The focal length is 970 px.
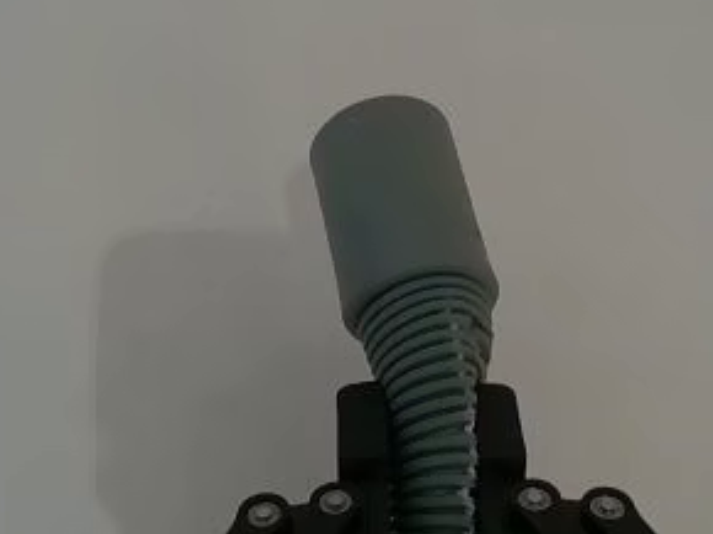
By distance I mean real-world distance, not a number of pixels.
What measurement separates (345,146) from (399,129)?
0.011m

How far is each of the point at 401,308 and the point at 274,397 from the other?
0.039 metres

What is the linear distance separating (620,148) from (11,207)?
13.9 centimetres

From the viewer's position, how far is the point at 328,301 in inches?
8.03

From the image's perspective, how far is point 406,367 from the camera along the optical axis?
0.167m

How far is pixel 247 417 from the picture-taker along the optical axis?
189 mm

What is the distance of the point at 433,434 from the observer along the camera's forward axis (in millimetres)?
161

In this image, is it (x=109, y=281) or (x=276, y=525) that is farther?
(x=109, y=281)

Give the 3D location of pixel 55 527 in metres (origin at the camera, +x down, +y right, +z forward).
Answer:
(0.048, -0.055, 0.177)

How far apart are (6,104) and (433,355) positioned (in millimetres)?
124

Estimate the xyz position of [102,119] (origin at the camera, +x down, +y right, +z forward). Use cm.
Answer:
(-3.4, -5.8, 22.6)

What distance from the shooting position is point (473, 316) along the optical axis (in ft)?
0.557

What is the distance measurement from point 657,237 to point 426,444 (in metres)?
0.086

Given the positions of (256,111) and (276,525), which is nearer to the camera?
(276,525)

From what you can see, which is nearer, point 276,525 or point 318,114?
point 276,525

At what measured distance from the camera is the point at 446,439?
160mm

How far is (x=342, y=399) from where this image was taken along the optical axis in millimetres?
168

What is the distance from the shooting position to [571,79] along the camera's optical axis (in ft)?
0.782

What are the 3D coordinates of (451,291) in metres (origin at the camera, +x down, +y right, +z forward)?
(0.004, 0.017, 0.170)

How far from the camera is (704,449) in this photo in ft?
0.618
